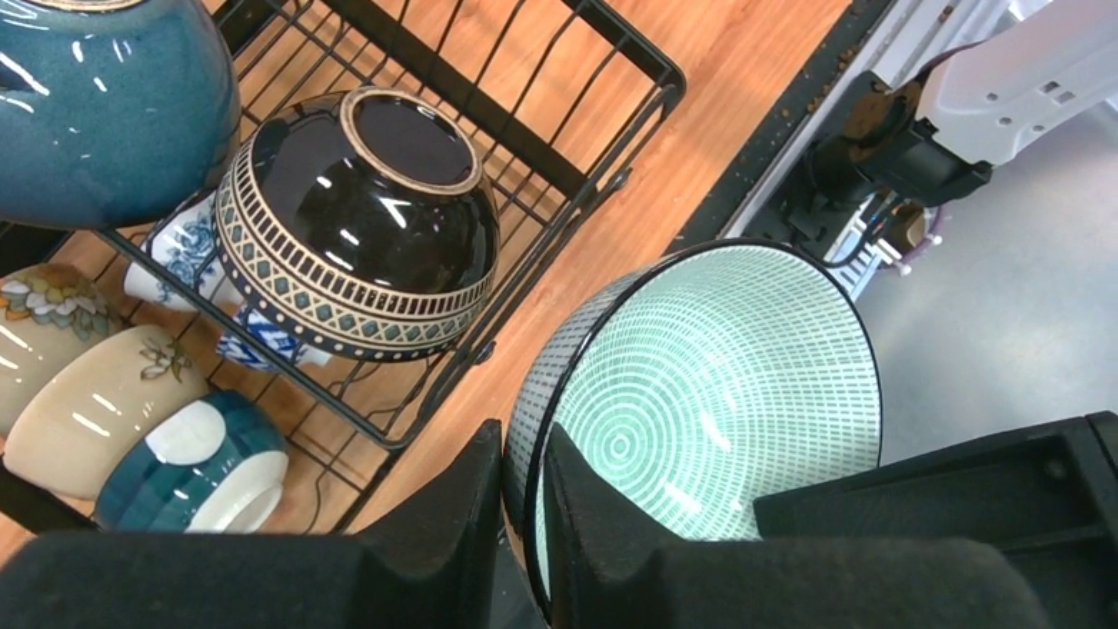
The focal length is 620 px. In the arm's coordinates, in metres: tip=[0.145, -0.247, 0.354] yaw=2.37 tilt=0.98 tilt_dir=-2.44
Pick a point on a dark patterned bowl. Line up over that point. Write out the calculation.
Dark patterned bowl: pixel (358, 228)
Spot straight below the gripper: (461, 413)
Gap right in the picture ≈ -0.047 m
Gap up in the picture ≈ 0.061 m
Picture right, in the arm's axes = (cos(yaw), sin(yaw)) = (cos(2.37), sin(2.37)) = (-0.717, 0.697)
Picture up, in the arm's axes = (-sin(yaw), cos(yaw)) = (-0.697, -0.717)
Move = gap right × picture right + gap up × picture up = -0.047 × (-0.717, 0.697) + 0.061 × (-0.697, -0.717) = (-0.009, -0.076) m
Goal = tip + move = (0.145, -0.247) + (-0.009, -0.076) = (0.136, -0.323) m
Distance to move = √((-0.009)² + (-0.076)²) = 0.077 m
Lined up before the move (within 0.02 m)? 0.077 ≥ 0.02, so no
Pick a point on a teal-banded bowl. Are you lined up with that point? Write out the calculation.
Teal-banded bowl: pixel (198, 478)
Spot straight below the gripper: (461, 413)
Gap right in the picture ≈ -0.153 m
Gap up in the picture ≈ -0.039 m
Picture right, in the arm's axes = (cos(yaw), sin(yaw)) = (cos(2.37), sin(2.37)) = (-0.717, 0.697)
Picture up, in the arm's axes = (-sin(yaw), cos(yaw)) = (-0.697, -0.717)
Move = gap right × picture right + gap up × picture up = -0.153 × (-0.717, 0.697) + (-0.039) × (-0.697, -0.717) = (0.137, -0.079) m
Goal = tip + move = (0.145, -0.247) + (0.137, -0.079) = (0.282, -0.326) m
Distance to move = √(0.137² + (-0.079)²) = 0.158 m
Lined up (within 0.02 m)? 0.158 ≥ 0.02, so no
